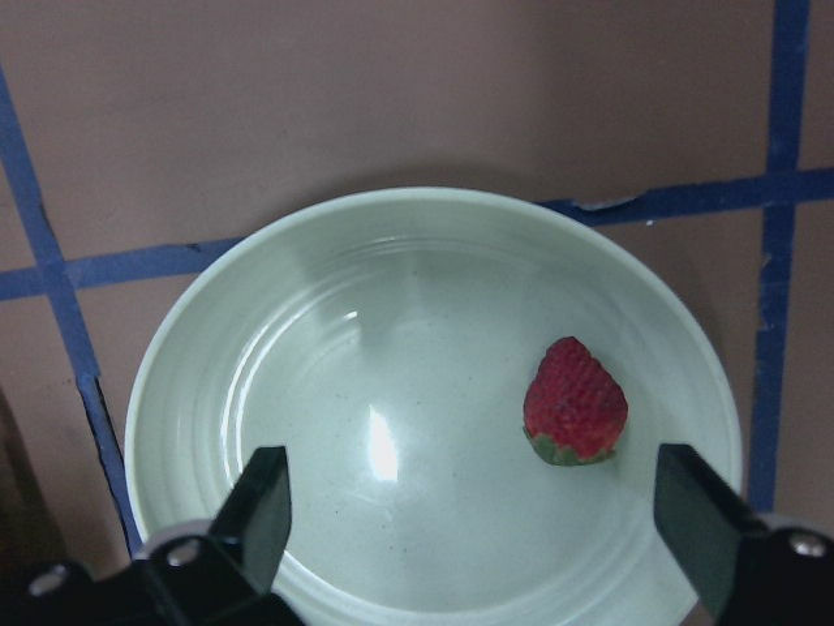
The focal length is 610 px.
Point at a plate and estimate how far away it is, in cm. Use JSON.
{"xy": [372, 333], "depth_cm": 20.0}
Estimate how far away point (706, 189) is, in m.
0.187
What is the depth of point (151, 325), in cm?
20.8
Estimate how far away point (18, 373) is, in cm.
21.6
